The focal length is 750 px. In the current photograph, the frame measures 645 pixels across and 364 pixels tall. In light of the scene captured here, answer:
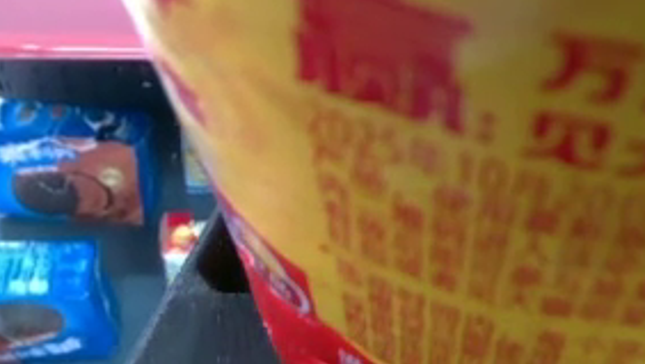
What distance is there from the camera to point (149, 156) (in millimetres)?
635

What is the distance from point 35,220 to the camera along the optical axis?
65.0 cm

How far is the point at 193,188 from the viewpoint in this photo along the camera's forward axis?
0.66 m

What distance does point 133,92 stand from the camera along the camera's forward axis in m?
0.64

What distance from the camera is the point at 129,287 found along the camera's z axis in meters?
0.62

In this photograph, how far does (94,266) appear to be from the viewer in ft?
1.82
